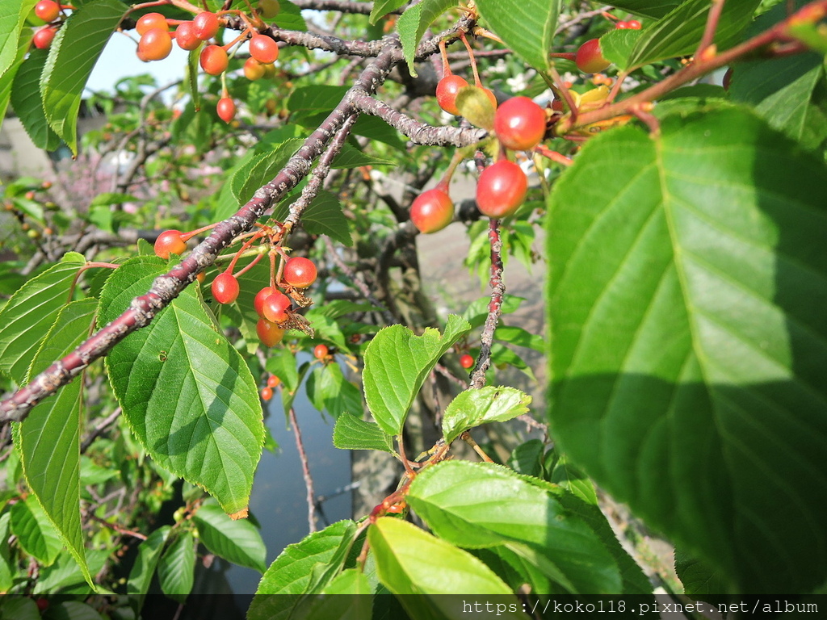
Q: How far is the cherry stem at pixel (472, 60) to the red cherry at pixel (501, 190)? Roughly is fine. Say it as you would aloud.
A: seven centimetres
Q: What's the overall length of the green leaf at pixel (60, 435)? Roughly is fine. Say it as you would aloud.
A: seven centimetres
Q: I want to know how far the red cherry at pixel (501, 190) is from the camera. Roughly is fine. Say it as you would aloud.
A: eleven centimetres
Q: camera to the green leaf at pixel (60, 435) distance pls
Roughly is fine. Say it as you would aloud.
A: fourteen centimetres
